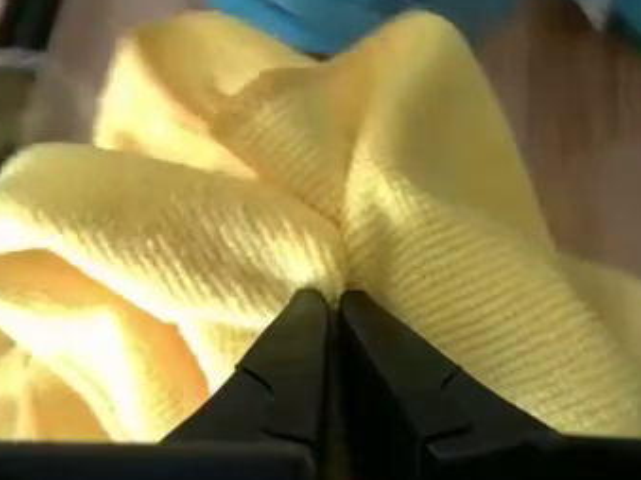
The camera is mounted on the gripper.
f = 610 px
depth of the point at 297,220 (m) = 0.110
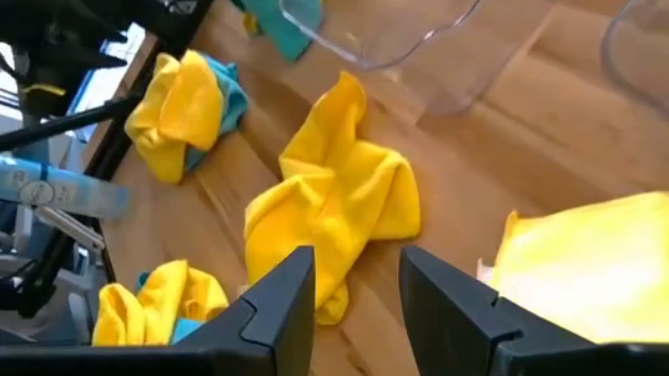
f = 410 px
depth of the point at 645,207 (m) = 0.232
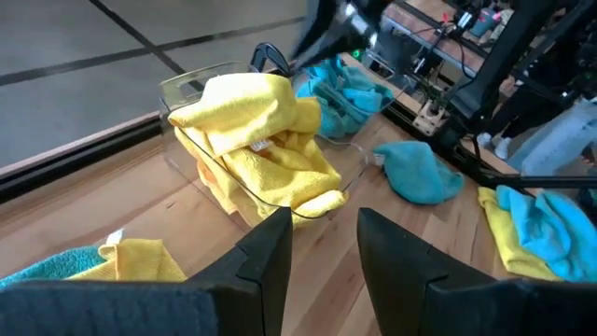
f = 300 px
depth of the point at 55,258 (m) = 0.273
